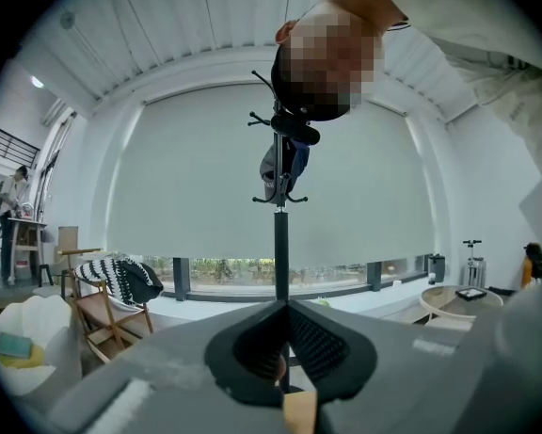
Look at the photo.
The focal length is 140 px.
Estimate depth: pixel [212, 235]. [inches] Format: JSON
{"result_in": 38.7}

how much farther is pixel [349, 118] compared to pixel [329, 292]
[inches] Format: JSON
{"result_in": 6.3}

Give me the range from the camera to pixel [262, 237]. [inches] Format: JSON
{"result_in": 38.7}

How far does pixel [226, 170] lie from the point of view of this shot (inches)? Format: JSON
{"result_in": 41.8}

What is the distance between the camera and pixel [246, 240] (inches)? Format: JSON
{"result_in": 38.6}

